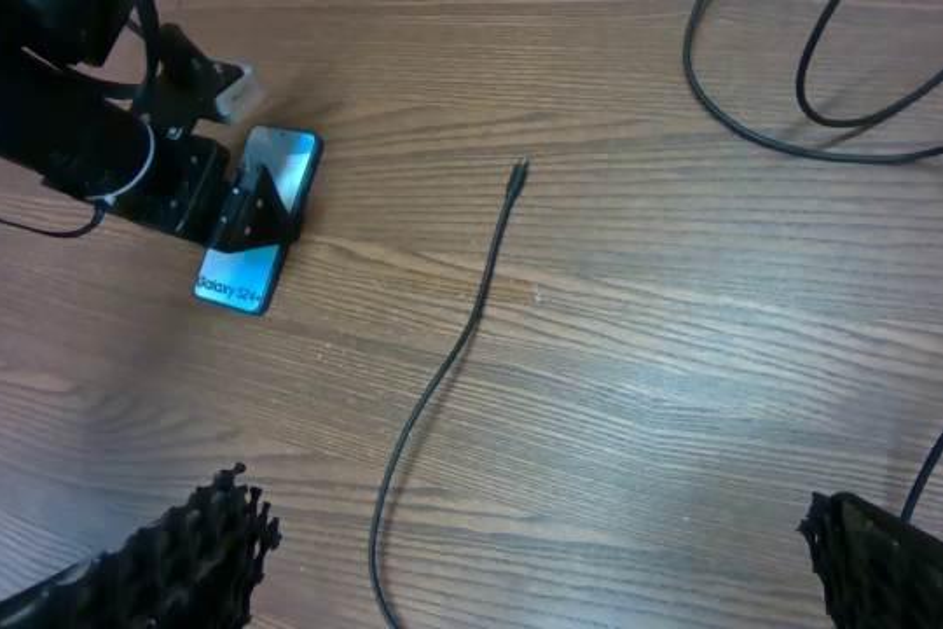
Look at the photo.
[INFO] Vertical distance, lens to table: 37.6 cm
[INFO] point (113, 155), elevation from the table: 15.1 cm
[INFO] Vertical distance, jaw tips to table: 28.0 cm
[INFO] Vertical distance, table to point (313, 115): 0.0 cm
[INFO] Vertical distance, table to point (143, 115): 13.6 cm
